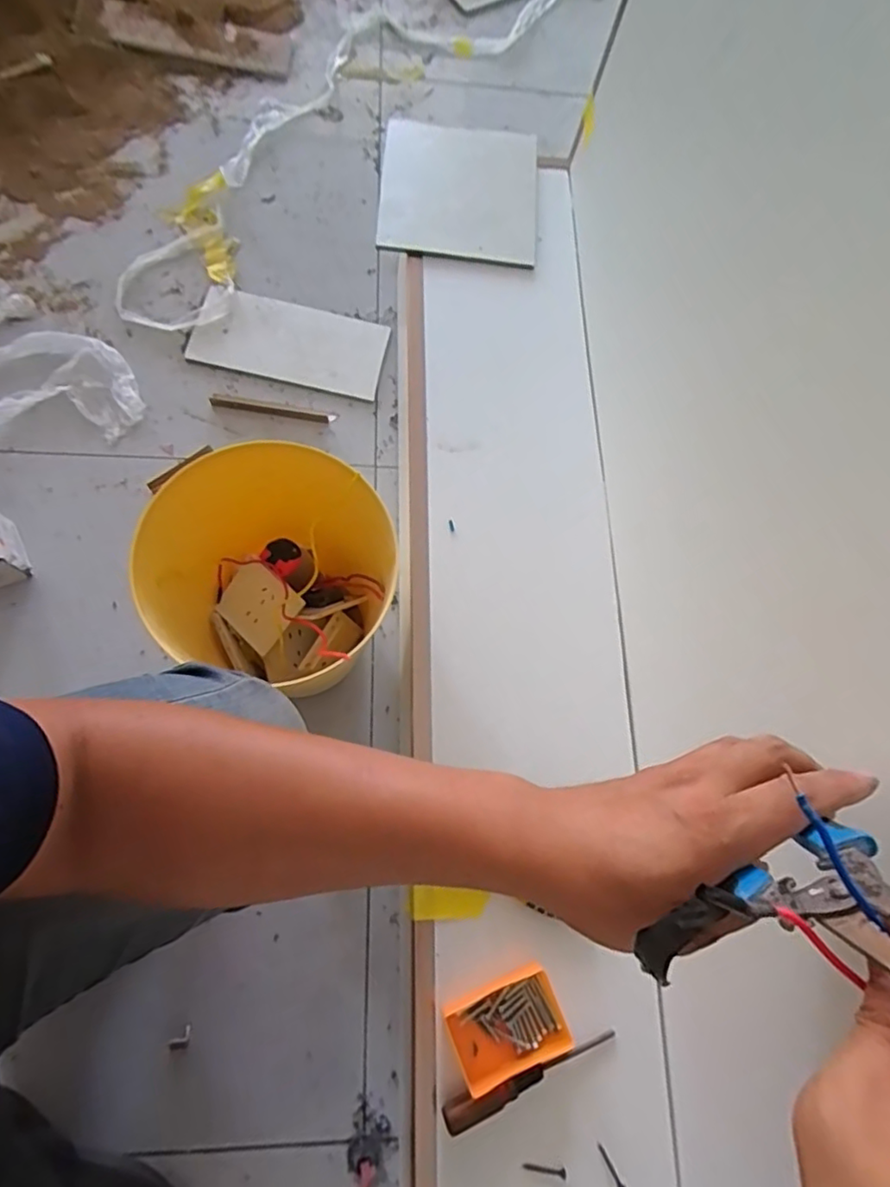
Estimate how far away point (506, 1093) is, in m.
0.48
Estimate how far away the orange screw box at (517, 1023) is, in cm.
50.8
